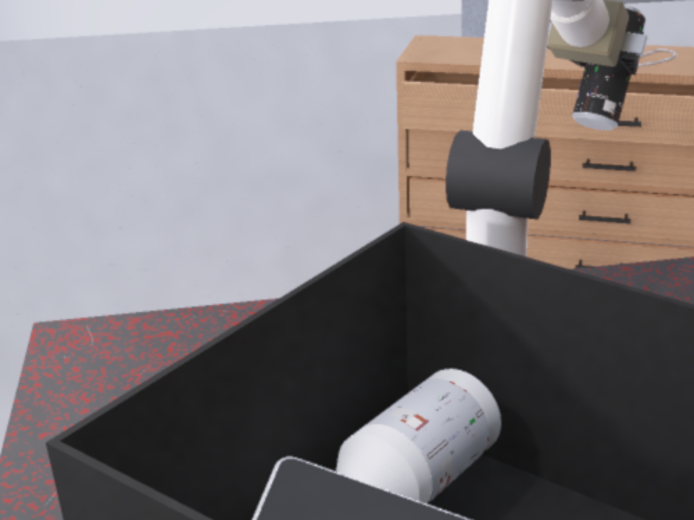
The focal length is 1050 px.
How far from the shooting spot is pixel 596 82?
1172mm

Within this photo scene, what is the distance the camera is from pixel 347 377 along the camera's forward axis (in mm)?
708

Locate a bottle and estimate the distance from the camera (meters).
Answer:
[425, 437], 0.621 meters

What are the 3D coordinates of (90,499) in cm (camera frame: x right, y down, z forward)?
(-12.3, 11.6, 51.1)

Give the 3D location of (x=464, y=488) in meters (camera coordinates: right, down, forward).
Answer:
(0.081, 0.159, 0.723)

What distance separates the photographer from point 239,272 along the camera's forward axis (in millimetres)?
2691

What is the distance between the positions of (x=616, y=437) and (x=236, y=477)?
9.68 inches

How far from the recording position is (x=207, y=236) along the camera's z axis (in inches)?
113.67

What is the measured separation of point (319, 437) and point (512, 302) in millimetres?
156

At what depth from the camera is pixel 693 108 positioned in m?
1.997

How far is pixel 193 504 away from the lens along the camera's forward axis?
2.003 feet

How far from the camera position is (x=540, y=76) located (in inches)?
29.36

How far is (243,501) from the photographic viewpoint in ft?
2.129
